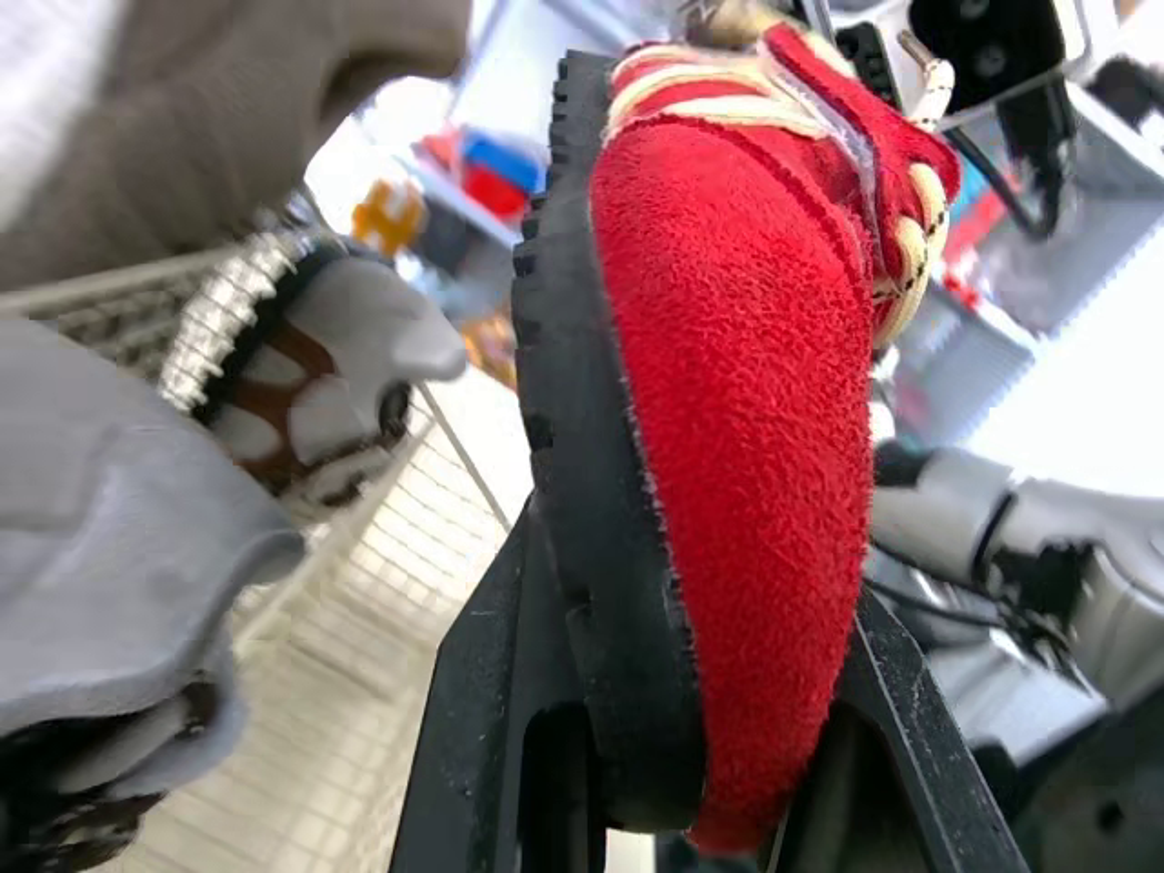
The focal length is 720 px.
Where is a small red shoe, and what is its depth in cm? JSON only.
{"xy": [721, 259], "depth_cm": 6.2}
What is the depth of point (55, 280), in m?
0.20
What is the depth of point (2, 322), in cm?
10.2
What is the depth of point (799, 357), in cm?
6.0
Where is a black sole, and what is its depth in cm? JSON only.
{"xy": [621, 586], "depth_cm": 5.8}
